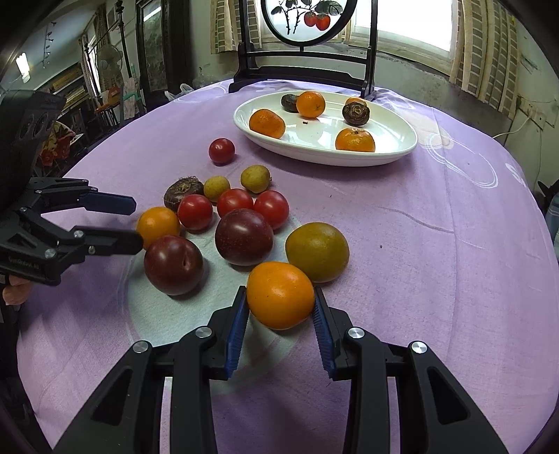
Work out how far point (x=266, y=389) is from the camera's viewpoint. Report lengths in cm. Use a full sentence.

Point (x=266, y=389) appears at a camera distance of 10.0 centimeters.

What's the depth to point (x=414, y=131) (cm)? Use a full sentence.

The range from the camera to point (x=414, y=131) is 22.7 centimeters.

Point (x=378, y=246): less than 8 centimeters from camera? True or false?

false

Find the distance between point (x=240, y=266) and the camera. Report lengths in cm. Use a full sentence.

Seen from the camera, point (x=240, y=266) lies at a depth of 15.1 centimeters.

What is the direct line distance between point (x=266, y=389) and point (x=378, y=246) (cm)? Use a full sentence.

From point (x=266, y=389) to point (x=378, y=246) it is 13.0 centimeters.

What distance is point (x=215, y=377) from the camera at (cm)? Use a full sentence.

Seen from the camera, point (x=215, y=377) lies at a depth of 6.3 centimeters.

